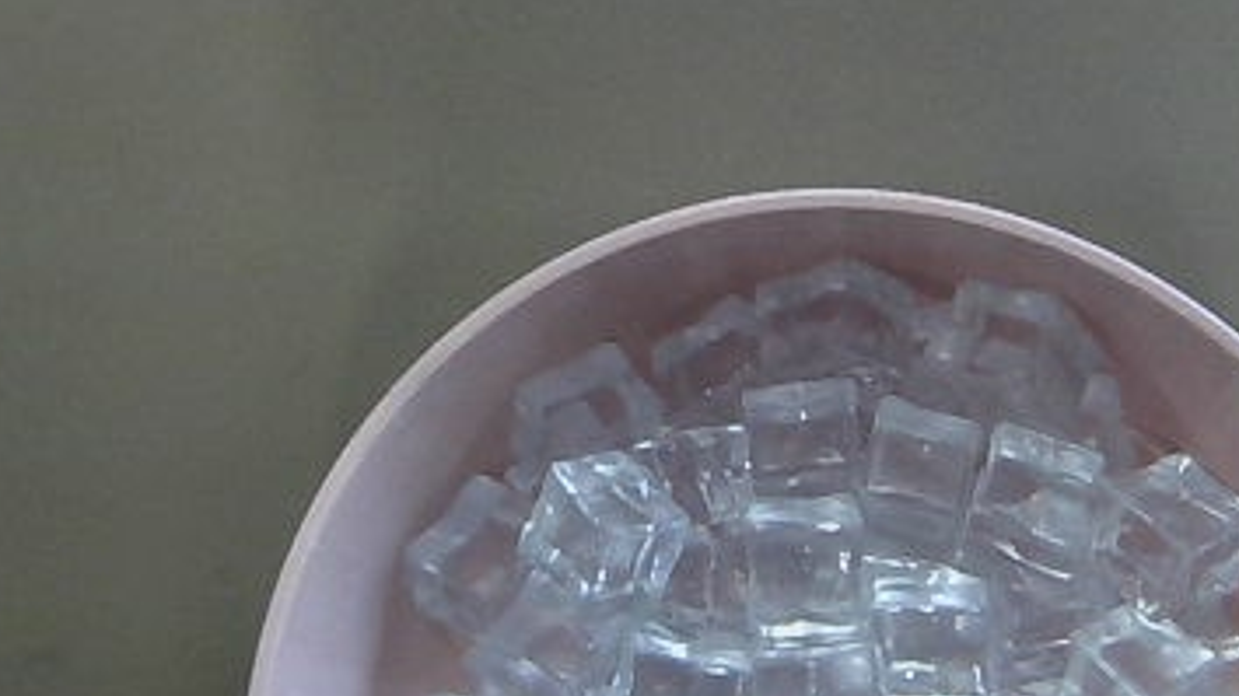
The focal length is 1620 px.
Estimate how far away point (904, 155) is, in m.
0.37
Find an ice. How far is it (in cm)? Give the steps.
Location: (925, 452)
Endpoints: (897, 546), (934, 411)
Apparent size = sqrt((934 - 897)^2 + (546 - 411)^2) = 140 px
Actual size ≈ 2.7 cm
Distance from the camera = focal length * actual size / apparent size = 1620 * 2.7 / 140 = 31.2 cm
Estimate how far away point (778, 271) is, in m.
0.32
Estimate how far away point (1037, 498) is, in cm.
31.1
